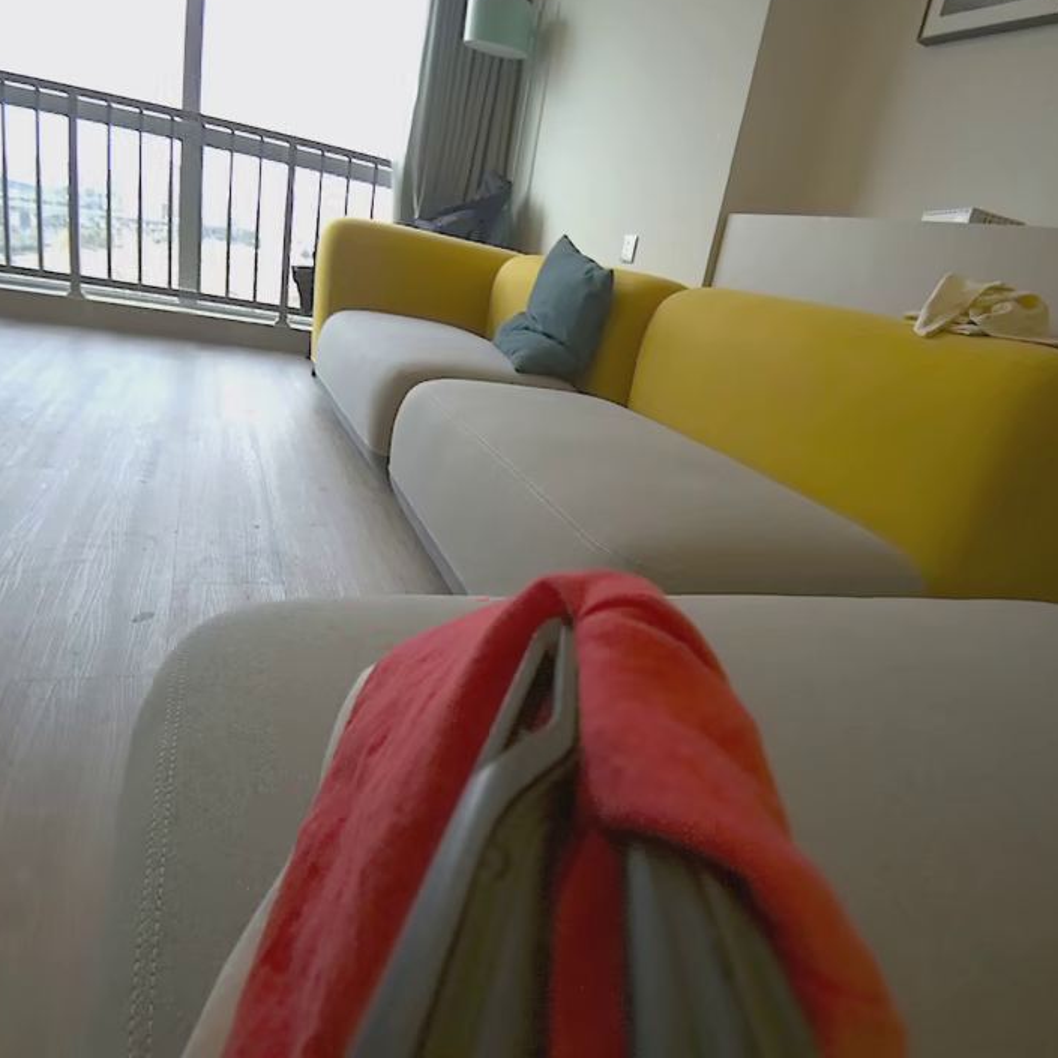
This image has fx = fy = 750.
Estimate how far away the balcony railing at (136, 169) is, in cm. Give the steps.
Real size ≈ 76.9 cm
Edges: (110, 289), (151, 102)
Apparent size = sqrt((151 - 110)^2 + (289 - 102)^2) = 191 px
Distance = focal length * real size / apparent size = 750 * 76.9 / 191 = 302.0 cm
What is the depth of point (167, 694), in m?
0.499
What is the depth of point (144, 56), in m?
2.864
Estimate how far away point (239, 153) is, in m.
3.155
